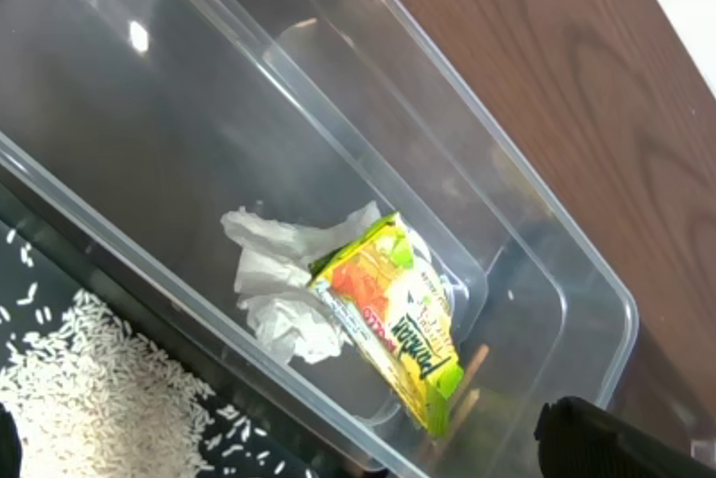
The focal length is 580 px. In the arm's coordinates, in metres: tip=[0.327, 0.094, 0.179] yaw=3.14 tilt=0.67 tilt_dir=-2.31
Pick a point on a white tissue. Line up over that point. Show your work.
White tissue: pixel (296, 332)
Where the gripper would land: (77, 306)
Offset right in the picture ≈ 0.089 m
Offset up in the picture ≈ -0.011 m
Picture right, in the arm's axes = (cos(yaw), sin(yaw)) = (cos(3.14), sin(3.14)) = (-1.000, 0.002)
Picture up, in the arm's axes = (-sin(yaw), cos(yaw)) = (-0.002, -1.000)
Move = offset right * picture right + offset up * picture up = 0.089 * (-1.000, 0.002) + (-0.011) * (-0.002, -1.000) = (-0.089, 0.011) m
Goal = tip + move = (0.327, 0.094) + (-0.089, 0.011) = (0.238, 0.105) m
Distance to move = sqrt((-0.089)^2 + 0.011^2) = 0.090 m
Lined up before moving (within 0.02 m)? 0.090 >= 0.02, so no
